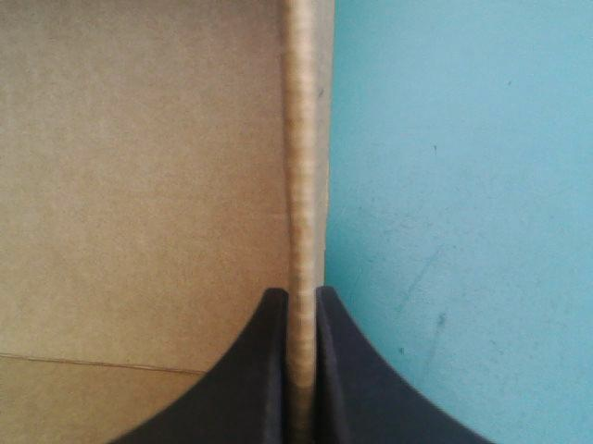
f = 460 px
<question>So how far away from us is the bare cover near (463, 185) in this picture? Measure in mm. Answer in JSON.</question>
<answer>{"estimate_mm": 382}</answer>
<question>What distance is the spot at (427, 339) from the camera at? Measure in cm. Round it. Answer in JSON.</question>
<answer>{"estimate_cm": 35}</answer>
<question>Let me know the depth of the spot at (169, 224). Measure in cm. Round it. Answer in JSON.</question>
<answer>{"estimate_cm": 18}</answer>
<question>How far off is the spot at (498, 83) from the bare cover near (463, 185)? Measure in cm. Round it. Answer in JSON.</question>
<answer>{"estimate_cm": 10}</answer>
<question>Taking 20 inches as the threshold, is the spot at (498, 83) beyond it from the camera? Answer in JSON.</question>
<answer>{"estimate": false}</answer>
